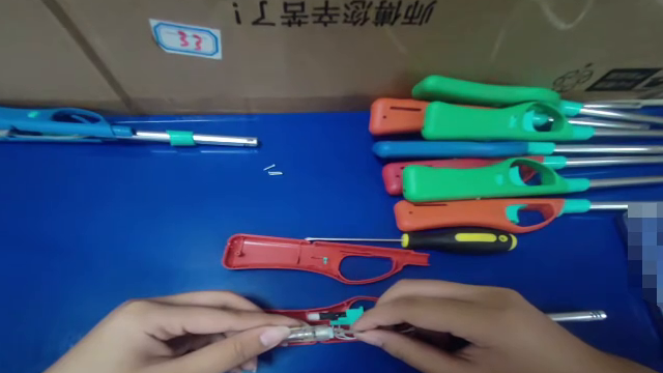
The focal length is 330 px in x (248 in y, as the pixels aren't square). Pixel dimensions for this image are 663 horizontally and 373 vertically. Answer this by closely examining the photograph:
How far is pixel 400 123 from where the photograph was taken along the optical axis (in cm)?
31.1

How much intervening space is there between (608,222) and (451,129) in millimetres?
169

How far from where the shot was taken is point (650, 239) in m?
0.284

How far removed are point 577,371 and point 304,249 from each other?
0.598 feet

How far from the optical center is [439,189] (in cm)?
25.9

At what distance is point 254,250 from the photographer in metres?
0.243

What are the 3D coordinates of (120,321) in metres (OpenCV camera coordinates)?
(-0.100, 0.081, 0.137)

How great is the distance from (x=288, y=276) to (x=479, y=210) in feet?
0.534

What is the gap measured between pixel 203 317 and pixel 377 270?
13.1cm

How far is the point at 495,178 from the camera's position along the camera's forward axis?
271 mm

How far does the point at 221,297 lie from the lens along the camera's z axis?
18.5 cm

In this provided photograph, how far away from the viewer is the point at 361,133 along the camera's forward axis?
1.083 ft

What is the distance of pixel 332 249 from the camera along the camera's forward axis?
244 millimetres

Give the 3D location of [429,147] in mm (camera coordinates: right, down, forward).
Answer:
(79, -38, 298)

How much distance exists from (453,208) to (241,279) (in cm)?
17.9

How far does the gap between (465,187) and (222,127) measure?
0.221 meters

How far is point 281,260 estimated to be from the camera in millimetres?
237

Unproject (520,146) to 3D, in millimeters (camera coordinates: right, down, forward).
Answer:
(161, -41, 316)
